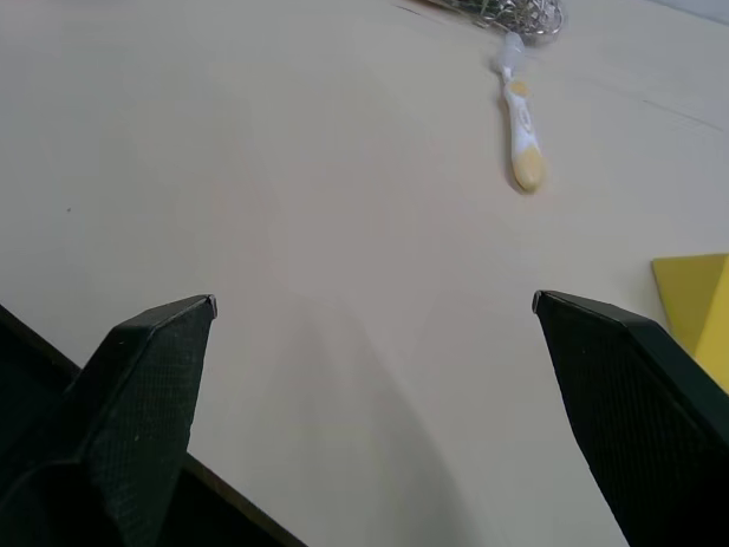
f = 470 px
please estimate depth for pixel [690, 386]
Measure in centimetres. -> 6
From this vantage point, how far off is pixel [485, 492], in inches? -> 5
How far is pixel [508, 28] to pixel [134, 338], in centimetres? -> 43
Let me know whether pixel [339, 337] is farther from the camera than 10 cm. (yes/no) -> yes
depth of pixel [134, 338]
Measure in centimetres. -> 7
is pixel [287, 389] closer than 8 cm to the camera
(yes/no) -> no
